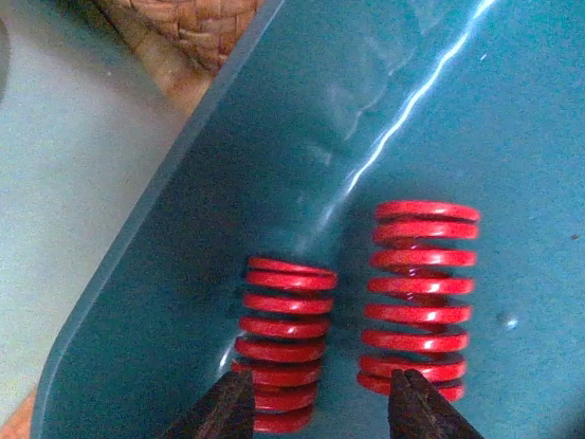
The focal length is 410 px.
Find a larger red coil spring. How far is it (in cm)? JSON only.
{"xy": [281, 348], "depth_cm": 12.5}
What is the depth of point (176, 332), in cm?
13.3
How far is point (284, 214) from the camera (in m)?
0.14
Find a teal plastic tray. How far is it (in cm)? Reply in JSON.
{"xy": [495, 99], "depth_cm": 12.7}
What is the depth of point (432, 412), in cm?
6.9
